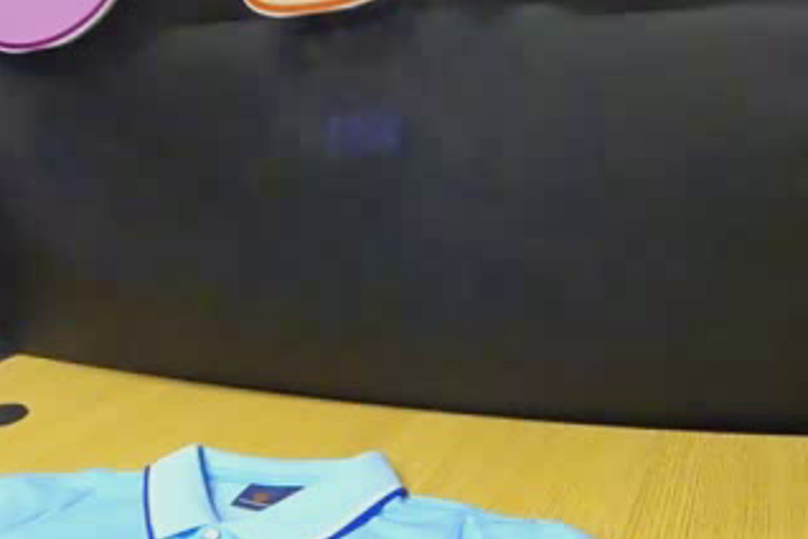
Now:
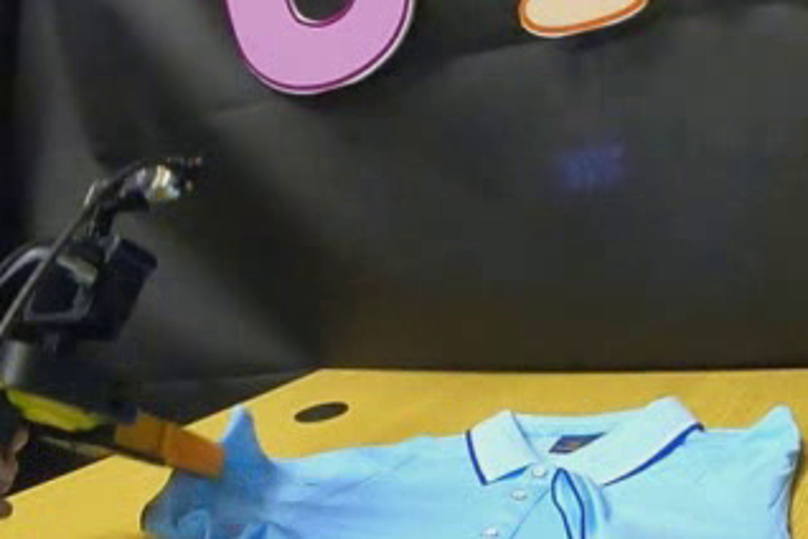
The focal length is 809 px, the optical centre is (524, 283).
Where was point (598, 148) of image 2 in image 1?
[311, 150]
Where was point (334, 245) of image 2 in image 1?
[27, 229]
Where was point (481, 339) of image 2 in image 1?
[174, 347]
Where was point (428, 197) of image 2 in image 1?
[125, 185]
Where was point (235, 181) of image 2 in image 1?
out of view
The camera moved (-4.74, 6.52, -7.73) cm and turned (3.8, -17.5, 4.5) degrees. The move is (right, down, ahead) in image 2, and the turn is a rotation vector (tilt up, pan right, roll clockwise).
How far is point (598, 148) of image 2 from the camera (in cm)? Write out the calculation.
Match in image 1: (311, 150)
Lens distortion: too large to triangulate
Depth by eye ≈ 70.4 cm
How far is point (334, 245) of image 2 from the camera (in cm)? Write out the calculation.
Match in image 1: (27, 229)
Lens distortion: too large to triangulate
Depth by eye ≈ 85.9 cm
